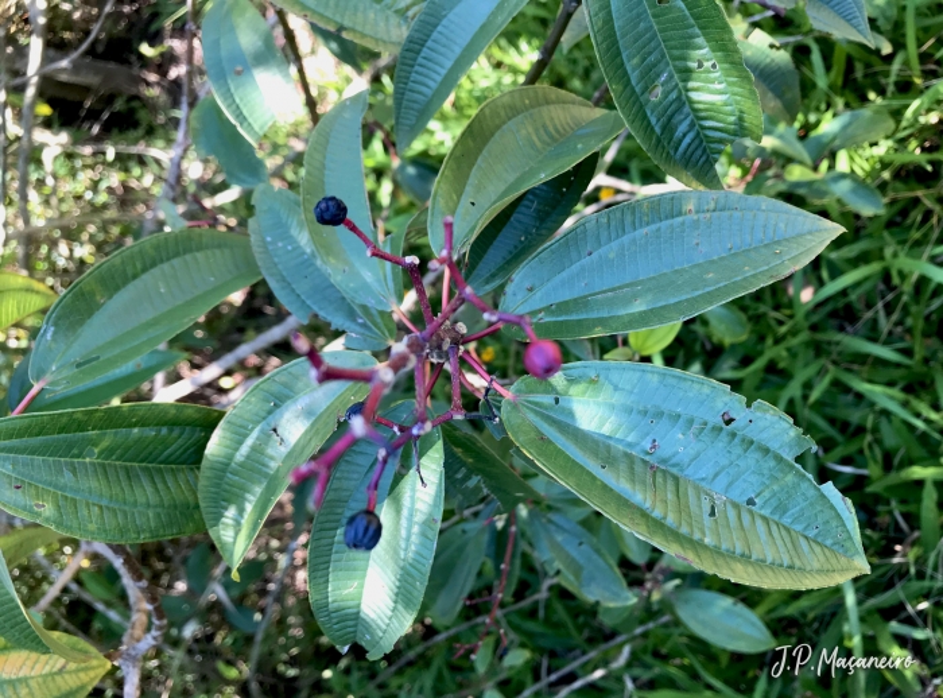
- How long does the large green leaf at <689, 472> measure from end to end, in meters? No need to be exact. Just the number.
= 0.09
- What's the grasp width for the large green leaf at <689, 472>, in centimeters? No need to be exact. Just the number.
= 4
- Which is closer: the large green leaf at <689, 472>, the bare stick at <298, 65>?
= large green leaf
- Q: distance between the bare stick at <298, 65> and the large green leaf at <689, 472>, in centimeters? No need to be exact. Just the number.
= 20
